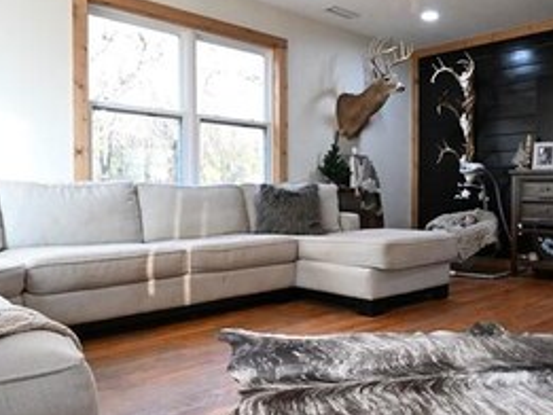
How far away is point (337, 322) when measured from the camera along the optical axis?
312cm

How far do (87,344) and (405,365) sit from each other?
171cm

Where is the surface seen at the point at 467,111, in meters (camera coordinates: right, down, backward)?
(2.15, -1.07, -5.36)

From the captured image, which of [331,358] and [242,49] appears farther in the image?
[242,49]

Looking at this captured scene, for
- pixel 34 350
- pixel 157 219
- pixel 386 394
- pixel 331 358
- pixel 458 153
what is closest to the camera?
pixel 34 350

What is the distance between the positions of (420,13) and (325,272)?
113 inches

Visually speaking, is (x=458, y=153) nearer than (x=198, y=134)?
No

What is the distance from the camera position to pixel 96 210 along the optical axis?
3593 mm

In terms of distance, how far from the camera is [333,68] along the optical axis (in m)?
5.38

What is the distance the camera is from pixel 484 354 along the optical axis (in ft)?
7.58

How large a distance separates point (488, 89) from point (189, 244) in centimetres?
384

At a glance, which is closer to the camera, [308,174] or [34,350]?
[34,350]

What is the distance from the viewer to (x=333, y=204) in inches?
170

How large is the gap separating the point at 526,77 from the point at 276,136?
2697 millimetres

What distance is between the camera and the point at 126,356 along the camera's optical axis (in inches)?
106

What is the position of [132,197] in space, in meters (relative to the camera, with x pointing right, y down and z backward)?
(-0.92, -0.07, -3.77)

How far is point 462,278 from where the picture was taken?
4.67 meters

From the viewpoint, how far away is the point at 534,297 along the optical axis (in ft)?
12.0

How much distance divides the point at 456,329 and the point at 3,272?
236 cm

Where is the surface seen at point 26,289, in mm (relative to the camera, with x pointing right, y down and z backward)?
(-1203, 409, -2893)

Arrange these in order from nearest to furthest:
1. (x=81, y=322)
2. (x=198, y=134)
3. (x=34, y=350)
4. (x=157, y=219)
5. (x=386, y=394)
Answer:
(x=34, y=350) → (x=386, y=394) → (x=81, y=322) → (x=157, y=219) → (x=198, y=134)

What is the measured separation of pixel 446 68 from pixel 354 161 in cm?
164

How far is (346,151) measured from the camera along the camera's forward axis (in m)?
5.47
